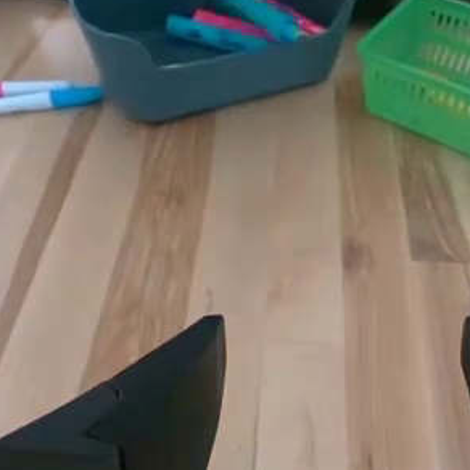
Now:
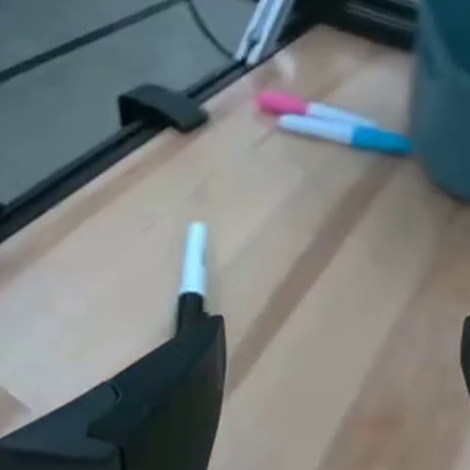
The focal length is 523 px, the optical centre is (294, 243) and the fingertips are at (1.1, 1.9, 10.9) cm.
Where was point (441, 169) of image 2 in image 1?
[128, 105]
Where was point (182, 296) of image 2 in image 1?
out of view
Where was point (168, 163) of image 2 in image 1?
out of view
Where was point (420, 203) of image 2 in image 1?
[123, 138]
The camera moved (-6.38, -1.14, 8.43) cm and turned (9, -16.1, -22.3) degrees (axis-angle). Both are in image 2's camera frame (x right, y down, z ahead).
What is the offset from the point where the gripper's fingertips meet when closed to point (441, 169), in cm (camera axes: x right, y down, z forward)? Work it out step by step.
Same point in image 1: (128, 105)
Lens distortion: small
With the camera's turn undone = (128, 105) rotated by (-9, 16.1, 22.3) degrees = (324, 170)
Shift in x = 324 − 441 = -117 px
Pixels from centre = 324 − 294 = 30 px
Depth = (focal length × move right − pixels from centre × move ahead) ÷ shift = (523 × (-6.38) − 30 × 8.43) ÷ (-117) = (-3336.74 − 252.9) ÷ (-117) = -3589.64 ÷ (-117) = 30.7 cm
Right of the camera = (x − centre x) × depth ÷ focal length = (441 − 294) × 30.7 ÷ 523 = 8.6 cm
Down from the camera = (y − centre y) × depth ÷ focal length = (169 − 243) × 30.7 ÷ 523 = -4.3 cm
From the fingertips = (right, down, depth) − fingertips = (8.6, -4.3, 30.7) − (1.1, 1.9, 10.9) = (7.5, -6.2, 19.8) cm
Between the fingers? no
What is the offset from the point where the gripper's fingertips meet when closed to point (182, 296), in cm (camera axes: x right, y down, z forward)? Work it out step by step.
Same point in image 1: out of view, so can't triangulate
Depth ≈ 23.2 cm
Right of the camera = (x − centre x) × depth ÷ focal length = (182 − 294) × 23.2 ÷ 523 = -5.0 cm
Down from the camera = (y − centre y) × depth ÷ focal length = (296 − 243) × 23.2 ÷ 523 = 2.4 cm
From the fingertips = (right, down, depth) − fingertips = (-5.0, 2.4, 23.2) − (1.1, 1.9, 10.9) = (-6.1, 0.5, 12.3) cm
Between the fingers? no
